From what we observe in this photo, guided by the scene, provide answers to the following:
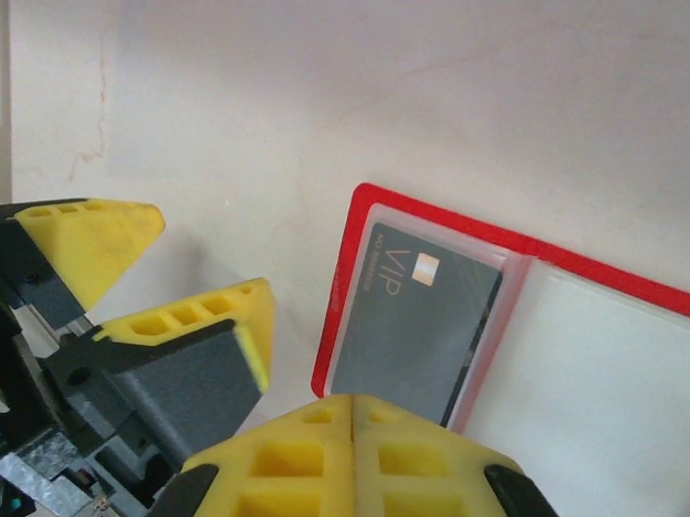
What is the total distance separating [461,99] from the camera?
158 millimetres

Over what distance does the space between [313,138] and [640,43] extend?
127 millimetres

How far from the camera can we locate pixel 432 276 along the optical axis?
6.38 inches

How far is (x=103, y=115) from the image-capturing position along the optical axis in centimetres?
32.5

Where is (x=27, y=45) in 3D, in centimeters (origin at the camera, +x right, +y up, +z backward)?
(-29.2, 19.6, -39.7)

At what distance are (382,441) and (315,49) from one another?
17.7 cm

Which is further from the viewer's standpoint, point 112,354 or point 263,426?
point 112,354

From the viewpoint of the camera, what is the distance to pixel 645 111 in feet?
0.411

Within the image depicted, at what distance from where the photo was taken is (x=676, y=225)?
0.124 meters

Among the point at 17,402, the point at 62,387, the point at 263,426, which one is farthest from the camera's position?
the point at 17,402

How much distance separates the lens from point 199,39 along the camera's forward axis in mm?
245

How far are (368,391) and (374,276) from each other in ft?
0.166

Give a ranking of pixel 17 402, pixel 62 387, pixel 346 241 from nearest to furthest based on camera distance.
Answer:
1. pixel 62 387
2. pixel 17 402
3. pixel 346 241

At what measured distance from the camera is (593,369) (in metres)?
0.141

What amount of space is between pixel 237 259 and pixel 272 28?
0.121 m

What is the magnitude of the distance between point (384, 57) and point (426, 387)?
0.435ft

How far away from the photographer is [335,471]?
0.062m

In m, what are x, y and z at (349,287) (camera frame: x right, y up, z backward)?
(0.002, -0.013, -0.188)

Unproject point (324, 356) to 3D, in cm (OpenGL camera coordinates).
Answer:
(-1.0, -4.7, -20.7)

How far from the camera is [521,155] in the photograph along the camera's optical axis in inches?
5.81

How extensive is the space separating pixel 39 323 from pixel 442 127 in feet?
0.680

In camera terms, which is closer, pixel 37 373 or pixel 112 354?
pixel 112 354

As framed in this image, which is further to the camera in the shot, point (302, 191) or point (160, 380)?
point (302, 191)
